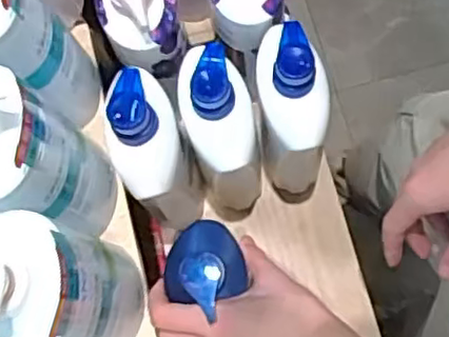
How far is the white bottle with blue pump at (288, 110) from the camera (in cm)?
65.5
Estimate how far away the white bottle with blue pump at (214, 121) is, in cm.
64.8
